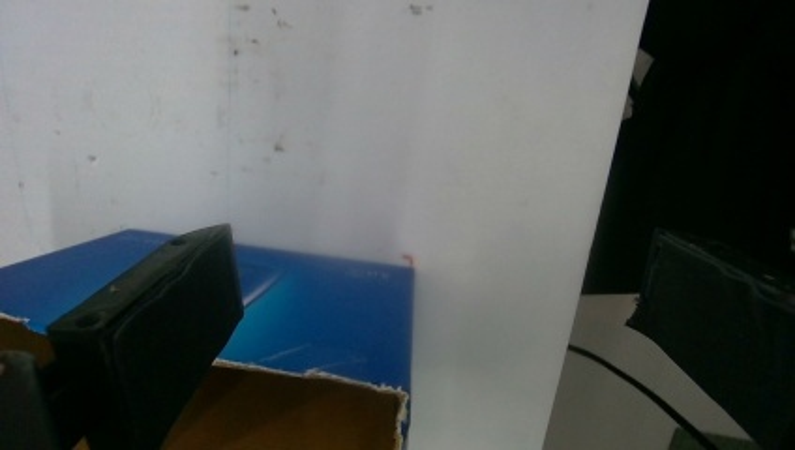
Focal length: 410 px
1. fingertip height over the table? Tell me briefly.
The tool tip's height over the table is 212 mm.
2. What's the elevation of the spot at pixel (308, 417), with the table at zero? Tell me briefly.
Relative to the table, the height of the spot at pixel (308, 417) is 79 mm.
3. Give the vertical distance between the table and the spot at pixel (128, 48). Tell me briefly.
Relative to the table, the height of the spot at pixel (128, 48) is 0 mm.
